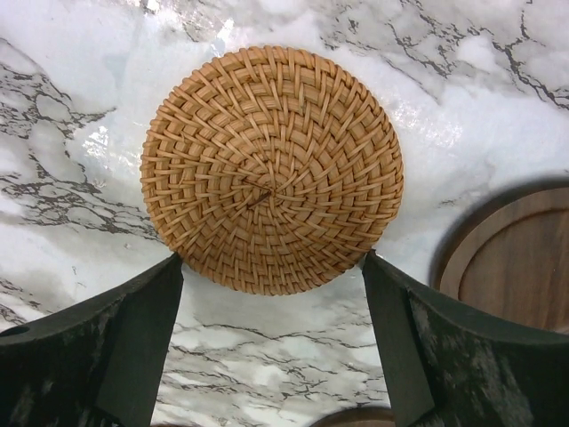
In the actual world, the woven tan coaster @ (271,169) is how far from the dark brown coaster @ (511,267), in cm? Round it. Around 11 cm.
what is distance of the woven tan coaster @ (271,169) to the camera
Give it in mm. Around 130 mm.
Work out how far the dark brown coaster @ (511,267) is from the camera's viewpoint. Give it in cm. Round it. Around 15 cm.
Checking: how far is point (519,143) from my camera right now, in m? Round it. Around 0.13 m.
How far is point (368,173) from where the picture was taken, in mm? Around 130 mm.
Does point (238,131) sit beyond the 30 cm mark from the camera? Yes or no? No.
